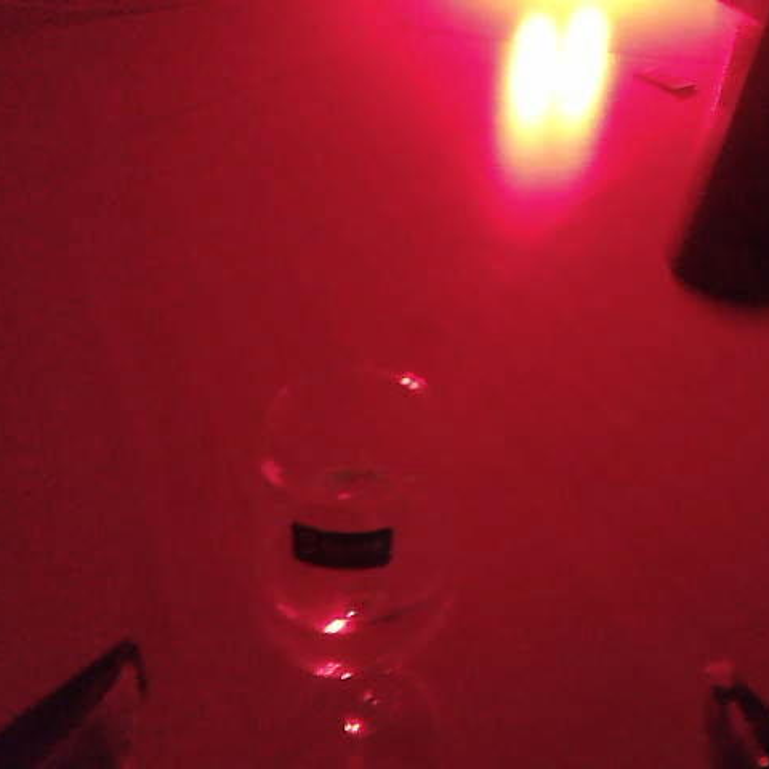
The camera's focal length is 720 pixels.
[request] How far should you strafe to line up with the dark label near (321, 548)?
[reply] Best guess: 0.042 m left.
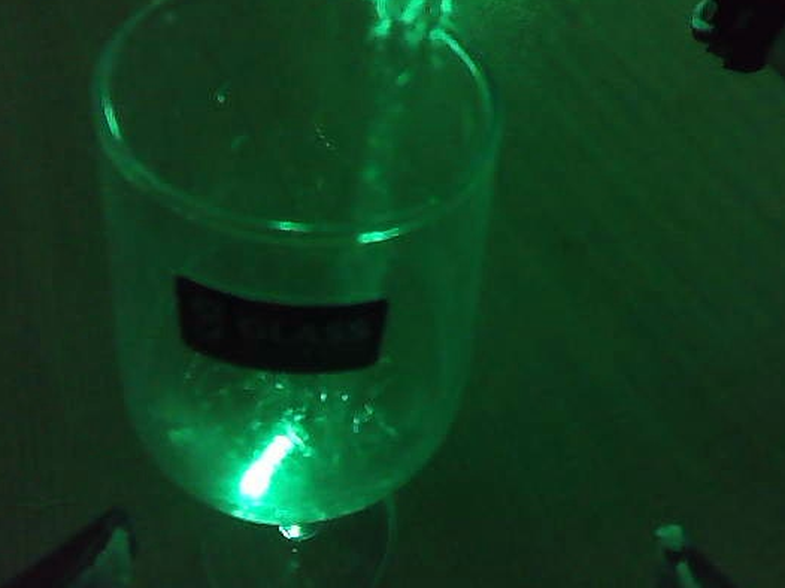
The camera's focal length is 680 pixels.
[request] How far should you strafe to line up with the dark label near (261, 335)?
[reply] Best guess: 0.018 m left.
